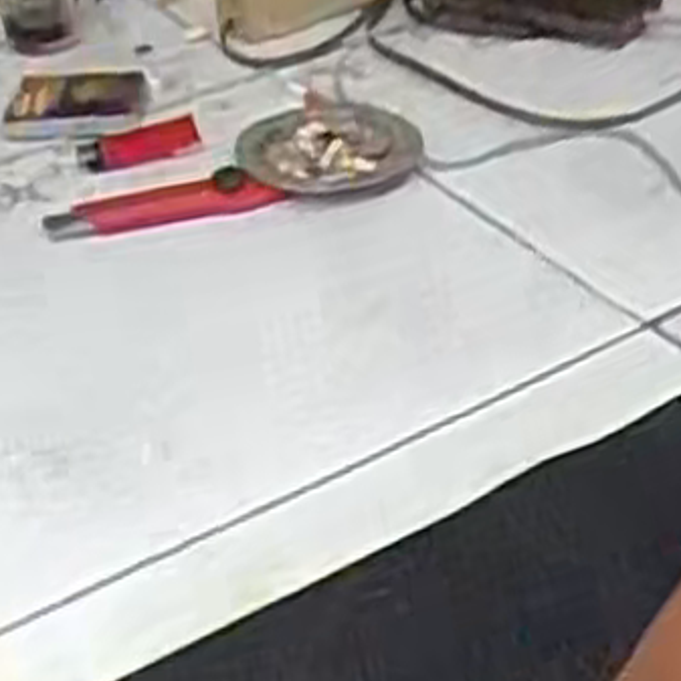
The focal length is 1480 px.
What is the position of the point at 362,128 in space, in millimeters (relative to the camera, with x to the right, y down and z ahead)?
(14, -136, 951)

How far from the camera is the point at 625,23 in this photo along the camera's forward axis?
1.095 m

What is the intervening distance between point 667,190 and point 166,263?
313 millimetres

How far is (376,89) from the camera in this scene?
101.6 centimetres

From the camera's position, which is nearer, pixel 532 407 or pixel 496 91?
pixel 532 407

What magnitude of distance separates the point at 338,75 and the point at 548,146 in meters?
0.177

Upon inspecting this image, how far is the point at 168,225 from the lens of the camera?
0.896 meters

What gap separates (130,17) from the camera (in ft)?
3.793

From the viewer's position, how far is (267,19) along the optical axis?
1098 millimetres

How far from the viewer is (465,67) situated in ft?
3.471

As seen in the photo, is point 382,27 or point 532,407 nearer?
point 532,407

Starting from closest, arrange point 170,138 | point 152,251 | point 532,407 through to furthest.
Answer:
point 532,407 < point 152,251 < point 170,138

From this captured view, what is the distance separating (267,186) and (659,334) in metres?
0.268

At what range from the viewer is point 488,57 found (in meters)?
1.059

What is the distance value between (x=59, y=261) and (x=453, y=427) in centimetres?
27.1

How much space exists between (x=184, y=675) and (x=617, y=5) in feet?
2.260

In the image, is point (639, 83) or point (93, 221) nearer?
point (93, 221)

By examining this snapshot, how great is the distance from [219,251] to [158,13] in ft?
1.163

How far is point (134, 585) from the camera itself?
660 millimetres

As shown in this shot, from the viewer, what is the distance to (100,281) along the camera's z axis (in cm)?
87.0

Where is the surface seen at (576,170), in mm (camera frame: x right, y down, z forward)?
(150, -108, 938)

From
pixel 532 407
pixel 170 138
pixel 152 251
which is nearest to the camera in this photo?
pixel 532 407

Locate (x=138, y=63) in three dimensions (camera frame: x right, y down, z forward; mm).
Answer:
(-147, -201, 1076)
